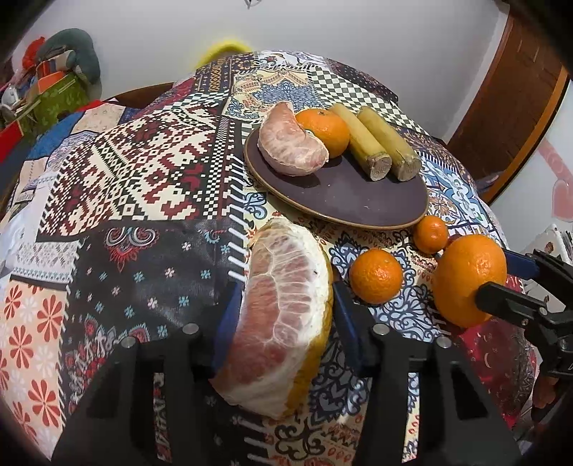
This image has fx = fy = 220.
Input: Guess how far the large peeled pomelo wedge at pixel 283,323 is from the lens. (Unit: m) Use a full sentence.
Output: In this image, the depth of the large peeled pomelo wedge at pixel 283,323 is roughly 0.10 meters.
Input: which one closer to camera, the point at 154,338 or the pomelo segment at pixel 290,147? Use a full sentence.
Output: Between the point at 154,338 and the pomelo segment at pixel 290,147, the lens is nearest to the point at 154,338.
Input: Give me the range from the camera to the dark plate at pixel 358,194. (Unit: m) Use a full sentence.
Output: Judging by eye, the dark plate at pixel 358,194 is 0.20 meters from the camera.
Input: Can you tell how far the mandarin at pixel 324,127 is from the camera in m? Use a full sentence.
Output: The distance between the lens and the mandarin at pixel 324,127 is 0.19 meters.
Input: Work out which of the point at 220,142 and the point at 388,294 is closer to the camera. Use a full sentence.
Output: Out of the point at 220,142 and the point at 388,294, closest to the camera is the point at 388,294.
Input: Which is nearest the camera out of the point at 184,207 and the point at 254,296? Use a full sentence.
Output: Of the point at 184,207 and the point at 254,296, the lower depth value goes to the point at 254,296.
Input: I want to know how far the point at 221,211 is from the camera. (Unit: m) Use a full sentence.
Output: The depth of the point at 221,211 is 0.15 meters.
